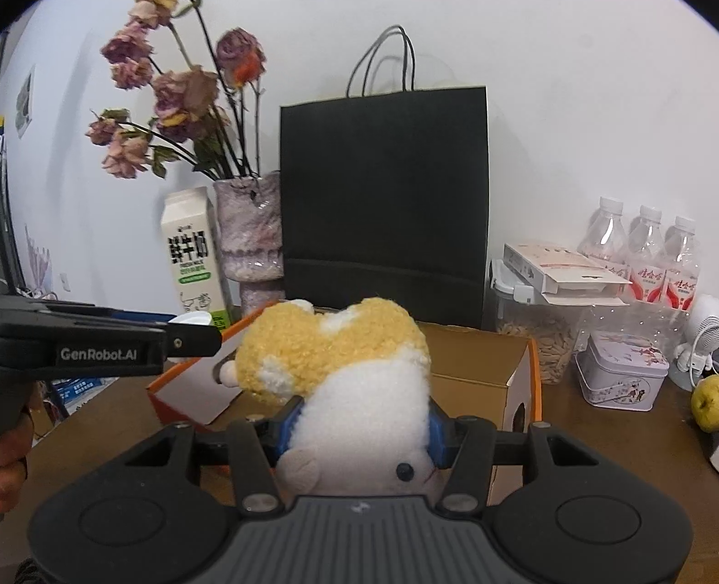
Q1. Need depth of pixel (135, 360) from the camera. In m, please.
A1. 0.11m

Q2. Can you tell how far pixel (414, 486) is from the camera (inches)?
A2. 3in

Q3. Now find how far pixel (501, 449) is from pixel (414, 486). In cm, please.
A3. 3cm

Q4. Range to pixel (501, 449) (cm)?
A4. 8cm

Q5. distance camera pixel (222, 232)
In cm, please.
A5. 44cm

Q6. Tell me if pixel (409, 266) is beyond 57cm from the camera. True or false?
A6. False

